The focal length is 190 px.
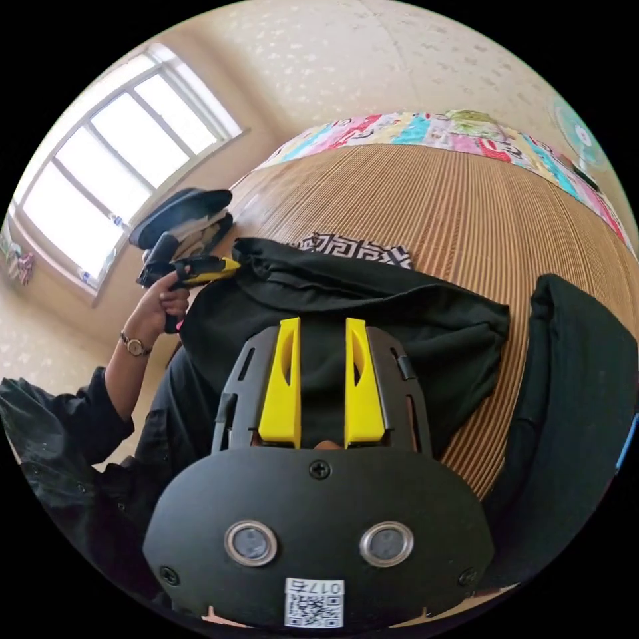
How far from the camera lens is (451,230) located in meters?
0.29

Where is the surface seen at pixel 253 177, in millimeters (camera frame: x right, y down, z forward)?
(-439, -993, 966)

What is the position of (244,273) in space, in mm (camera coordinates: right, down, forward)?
(-170, -119, 394)

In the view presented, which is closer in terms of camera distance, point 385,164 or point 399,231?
point 399,231

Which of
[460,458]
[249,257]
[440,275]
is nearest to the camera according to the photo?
[460,458]

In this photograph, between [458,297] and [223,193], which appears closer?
[458,297]

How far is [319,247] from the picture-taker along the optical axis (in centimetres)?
38.5

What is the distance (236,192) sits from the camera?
93.6 cm

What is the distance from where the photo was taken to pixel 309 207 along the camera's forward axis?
1.615ft

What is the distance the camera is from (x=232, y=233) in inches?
25.37

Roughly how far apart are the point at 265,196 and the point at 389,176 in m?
0.53

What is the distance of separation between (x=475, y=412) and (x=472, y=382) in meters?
0.05

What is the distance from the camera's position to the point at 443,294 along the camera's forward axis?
22.2cm

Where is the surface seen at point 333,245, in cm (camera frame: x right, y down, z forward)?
(2.9, -17.3, 37.7)

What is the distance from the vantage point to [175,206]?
0.47 meters

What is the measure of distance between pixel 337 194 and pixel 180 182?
1831 mm

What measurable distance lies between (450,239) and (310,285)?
288mm

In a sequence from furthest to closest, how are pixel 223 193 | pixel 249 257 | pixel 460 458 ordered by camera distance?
pixel 223 193
pixel 249 257
pixel 460 458

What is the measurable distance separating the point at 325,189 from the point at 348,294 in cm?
45.5

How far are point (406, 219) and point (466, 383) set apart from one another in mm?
348

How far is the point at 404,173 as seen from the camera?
0.42 meters

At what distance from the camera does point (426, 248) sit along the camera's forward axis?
303mm

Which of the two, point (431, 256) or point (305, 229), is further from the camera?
point (305, 229)
